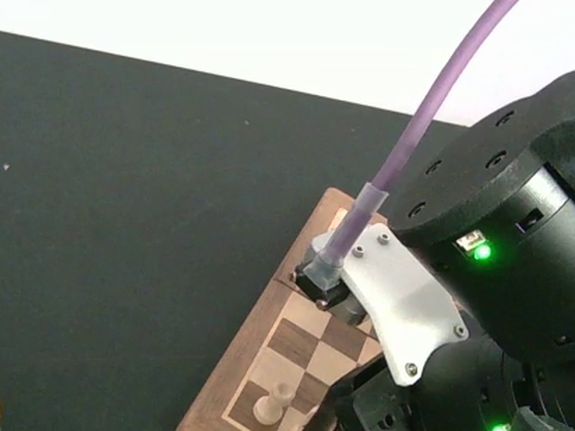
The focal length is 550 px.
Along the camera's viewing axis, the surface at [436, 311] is 0.243 m out.
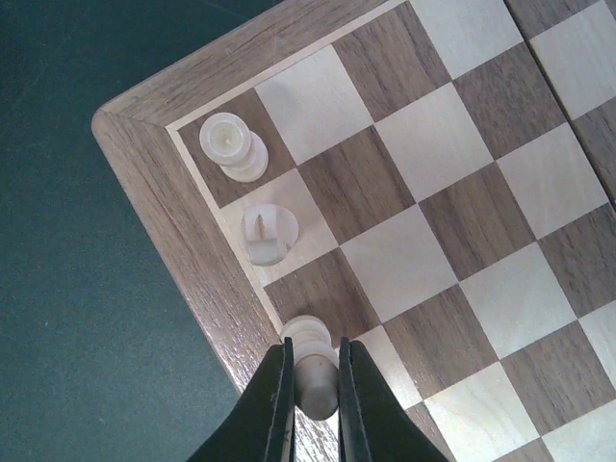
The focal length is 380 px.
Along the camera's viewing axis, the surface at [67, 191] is 0.151 m out.
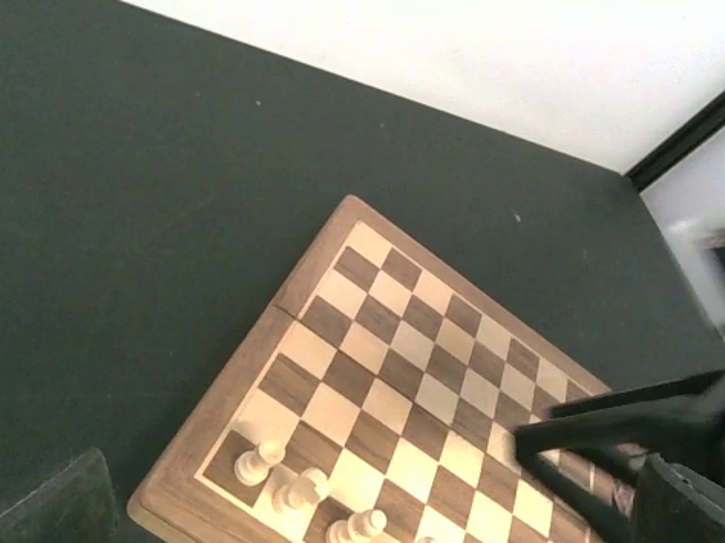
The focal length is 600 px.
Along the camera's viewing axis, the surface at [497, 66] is 0.707 m out.
